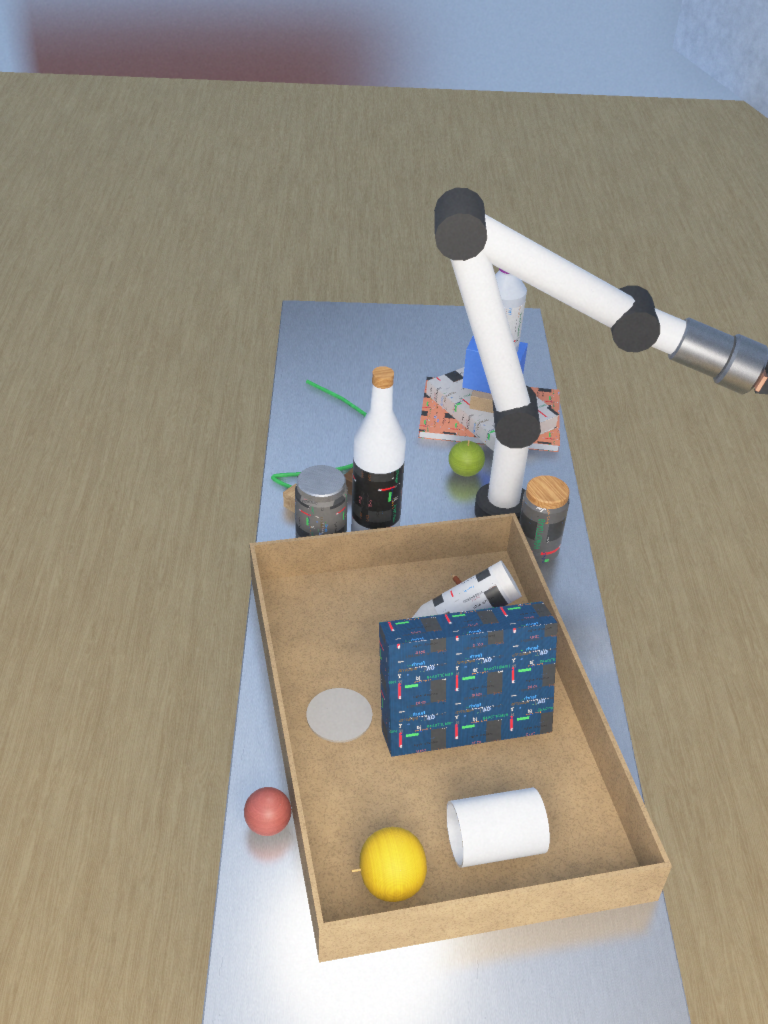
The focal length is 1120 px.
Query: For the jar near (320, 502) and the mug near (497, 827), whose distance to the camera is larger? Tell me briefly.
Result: Looks like the jar.
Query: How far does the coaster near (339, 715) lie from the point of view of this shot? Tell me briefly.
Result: Looks like 1.48 metres.
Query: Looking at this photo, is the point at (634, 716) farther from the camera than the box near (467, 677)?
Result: yes
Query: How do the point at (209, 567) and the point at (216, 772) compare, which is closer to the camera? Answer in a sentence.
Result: It's the point at (216, 772).
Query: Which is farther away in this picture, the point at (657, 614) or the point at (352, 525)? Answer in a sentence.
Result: The point at (657, 614), it's more distant.
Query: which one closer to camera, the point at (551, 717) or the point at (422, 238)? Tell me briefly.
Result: The point at (551, 717), I think.
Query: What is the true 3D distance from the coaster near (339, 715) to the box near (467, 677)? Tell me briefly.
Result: Just about 0.19 metres.
